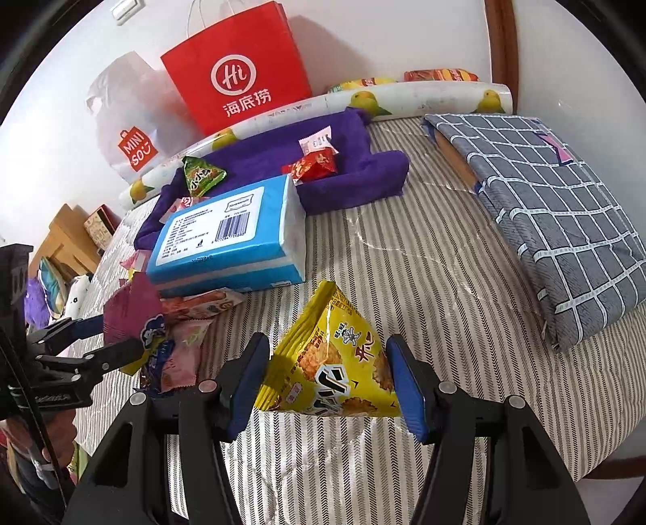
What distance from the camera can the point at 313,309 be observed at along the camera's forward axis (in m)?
0.100

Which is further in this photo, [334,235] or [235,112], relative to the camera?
[235,112]

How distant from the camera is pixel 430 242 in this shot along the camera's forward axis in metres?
0.207

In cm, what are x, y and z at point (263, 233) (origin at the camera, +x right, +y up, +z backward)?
(-4.7, 3.0, -17.6)

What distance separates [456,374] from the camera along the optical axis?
0.467 feet

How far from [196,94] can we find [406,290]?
482mm

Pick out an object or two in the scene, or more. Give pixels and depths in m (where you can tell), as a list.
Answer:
- yellow triangular snack bag (335, 360): 0.094 m
- striped bed (424, 283): 0.187 m
- grey checked folded cloth (557, 226)
- wooden side table (65, 238)

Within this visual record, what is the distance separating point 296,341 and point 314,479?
0.111m

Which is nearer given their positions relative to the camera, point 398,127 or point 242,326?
point 242,326

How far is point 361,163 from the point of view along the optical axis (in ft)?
0.754

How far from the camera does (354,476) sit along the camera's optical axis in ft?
0.396

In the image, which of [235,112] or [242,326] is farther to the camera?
[235,112]

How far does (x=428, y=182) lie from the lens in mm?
254

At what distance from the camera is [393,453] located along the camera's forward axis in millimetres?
125

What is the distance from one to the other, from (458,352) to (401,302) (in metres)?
0.058

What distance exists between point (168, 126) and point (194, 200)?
0.761ft

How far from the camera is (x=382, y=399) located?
0.098m

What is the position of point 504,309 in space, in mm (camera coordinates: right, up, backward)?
(136, -26, -155)
